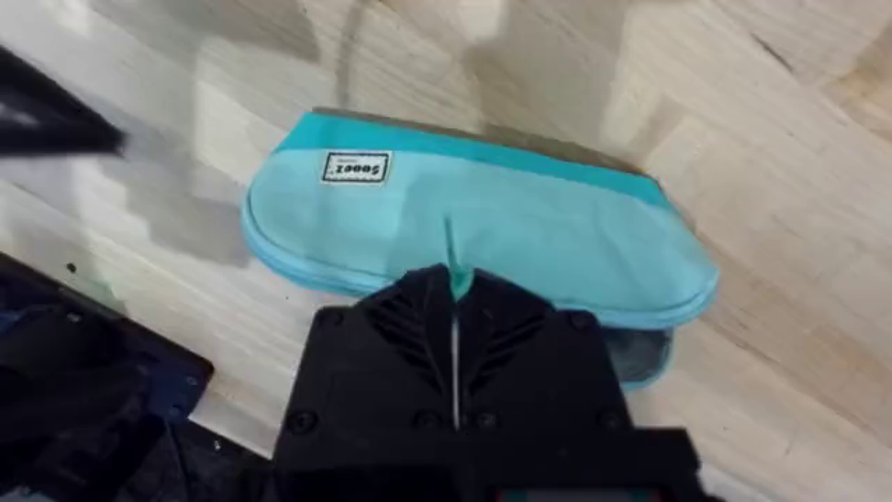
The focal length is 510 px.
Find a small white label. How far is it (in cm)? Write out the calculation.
Position in the image: (354, 168)
Edge pixels: (324, 167), (386, 167)
Apparent size = 386 − 324 = 62 px
Real size ≈ 3.2 cm
Depth = focal length × real size ÷ apparent size = 510 × 3.2 ÷ 62 = 26.3 cm
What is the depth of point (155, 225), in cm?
33.5
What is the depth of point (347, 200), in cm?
23.5
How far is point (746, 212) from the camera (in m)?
0.291
